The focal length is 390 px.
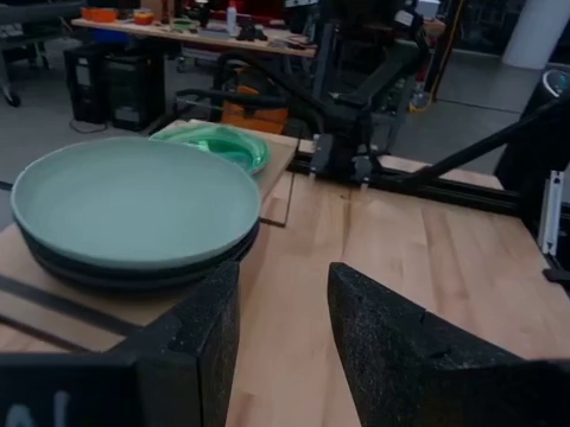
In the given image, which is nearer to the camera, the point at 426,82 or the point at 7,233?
the point at 7,233

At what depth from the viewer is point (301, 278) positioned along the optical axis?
1.818ft

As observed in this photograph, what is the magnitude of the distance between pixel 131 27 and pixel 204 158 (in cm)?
317.3

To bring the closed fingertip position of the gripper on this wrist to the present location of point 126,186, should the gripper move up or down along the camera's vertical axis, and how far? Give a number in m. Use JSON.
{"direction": "up", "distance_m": 0.046}

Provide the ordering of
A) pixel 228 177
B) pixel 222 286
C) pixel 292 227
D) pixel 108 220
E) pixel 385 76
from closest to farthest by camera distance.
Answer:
1. pixel 222 286
2. pixel 108 220
3. pixel 228 177
4. pixel 292 227
5. pixel 385 76

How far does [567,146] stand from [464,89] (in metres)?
4.644

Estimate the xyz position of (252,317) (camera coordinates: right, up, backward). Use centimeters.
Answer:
(-4.2, -13.1, -48.1)

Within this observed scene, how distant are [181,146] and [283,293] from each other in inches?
9.55

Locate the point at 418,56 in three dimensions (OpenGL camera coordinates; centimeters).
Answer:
(27.2, 32.3, -81.0)

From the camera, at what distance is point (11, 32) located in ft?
10.890

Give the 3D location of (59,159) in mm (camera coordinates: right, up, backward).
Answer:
(-205, 49, -333)

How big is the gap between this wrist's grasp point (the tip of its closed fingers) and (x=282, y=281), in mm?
440

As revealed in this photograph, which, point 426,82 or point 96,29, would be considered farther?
point 426,82

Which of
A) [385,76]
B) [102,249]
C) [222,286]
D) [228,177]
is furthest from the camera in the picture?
[385,76]

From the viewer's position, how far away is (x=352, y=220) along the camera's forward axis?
702mm

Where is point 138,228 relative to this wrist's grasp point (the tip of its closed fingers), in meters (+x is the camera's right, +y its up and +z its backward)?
(-0.125, 0.008, -0.205)

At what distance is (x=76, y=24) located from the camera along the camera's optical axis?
304.3 cm

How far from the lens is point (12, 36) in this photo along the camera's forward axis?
3.303 meters

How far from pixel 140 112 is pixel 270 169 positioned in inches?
119.92

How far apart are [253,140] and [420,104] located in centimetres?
402.2

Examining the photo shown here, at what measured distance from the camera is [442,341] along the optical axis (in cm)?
6.5

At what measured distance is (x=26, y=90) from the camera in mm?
3626

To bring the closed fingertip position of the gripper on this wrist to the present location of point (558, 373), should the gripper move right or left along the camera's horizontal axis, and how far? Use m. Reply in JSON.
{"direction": "right", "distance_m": 0.025}

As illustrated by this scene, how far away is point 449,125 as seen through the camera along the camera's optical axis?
3926 millimetres

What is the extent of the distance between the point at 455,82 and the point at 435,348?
563.3cm

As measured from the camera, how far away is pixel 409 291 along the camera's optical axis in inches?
22.35
